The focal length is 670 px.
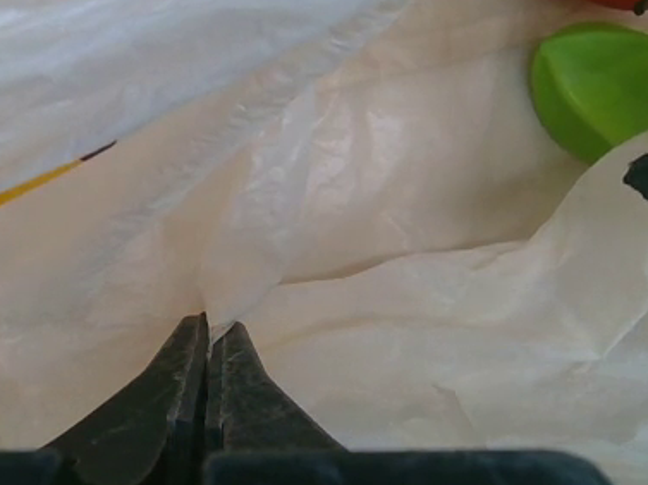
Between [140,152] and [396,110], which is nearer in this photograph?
[140,152]

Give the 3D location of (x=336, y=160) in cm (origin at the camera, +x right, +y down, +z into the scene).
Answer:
(0.4, -3.1, 25.8)

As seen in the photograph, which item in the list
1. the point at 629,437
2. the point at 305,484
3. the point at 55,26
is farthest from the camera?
the point at 629,437

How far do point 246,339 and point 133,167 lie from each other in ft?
0.22

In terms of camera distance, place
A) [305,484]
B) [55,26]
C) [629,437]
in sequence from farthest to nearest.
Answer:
[629,437] → [55,26] → [305,484]

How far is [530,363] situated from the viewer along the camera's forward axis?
0.752 feet

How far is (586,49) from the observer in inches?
10.78

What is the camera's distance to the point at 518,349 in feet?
0.76

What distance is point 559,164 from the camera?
0.30 metres

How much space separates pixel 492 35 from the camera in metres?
0.29

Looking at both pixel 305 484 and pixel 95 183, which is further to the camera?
pixel 95 183

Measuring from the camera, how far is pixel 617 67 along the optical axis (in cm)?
27.1

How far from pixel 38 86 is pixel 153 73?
28 millimetres

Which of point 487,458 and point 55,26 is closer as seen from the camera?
point 487,458

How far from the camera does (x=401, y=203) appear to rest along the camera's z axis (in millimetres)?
269

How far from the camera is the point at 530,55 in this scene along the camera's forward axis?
29.3 cm

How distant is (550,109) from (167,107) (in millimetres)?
175

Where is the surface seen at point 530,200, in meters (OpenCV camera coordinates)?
(0.085, -0.017, 0.293)

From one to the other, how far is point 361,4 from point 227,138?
4.9 centimetres

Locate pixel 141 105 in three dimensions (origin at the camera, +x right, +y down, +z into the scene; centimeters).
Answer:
(-4.6, -3.4, 16.5)

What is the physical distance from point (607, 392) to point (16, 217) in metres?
0.19

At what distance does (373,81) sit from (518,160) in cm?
7.2

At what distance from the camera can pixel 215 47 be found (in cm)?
16.5
